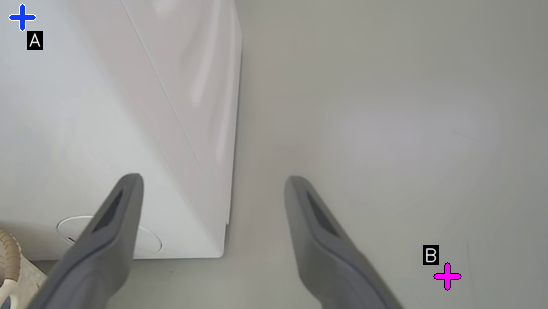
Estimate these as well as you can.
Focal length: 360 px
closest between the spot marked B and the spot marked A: the spot marked A
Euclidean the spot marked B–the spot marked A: 38.8 centimetres
